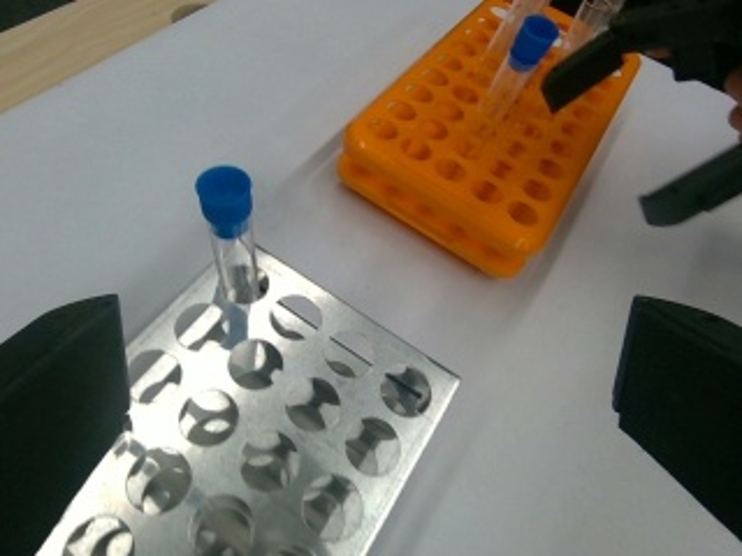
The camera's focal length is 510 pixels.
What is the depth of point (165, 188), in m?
0.30
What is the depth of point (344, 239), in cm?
29.9
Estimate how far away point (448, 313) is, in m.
0.28
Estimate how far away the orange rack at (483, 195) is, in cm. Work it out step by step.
Physical size ≈ 12.3 cm
Edge pixels: (399, 78), (581, 175)
Size in pixels = √((581 − 399)² + (175 − 78)²) = 206 px
Distance = focal length × physical size / size in pixels = 510 × 12.3 / 206 = 30.5 cm
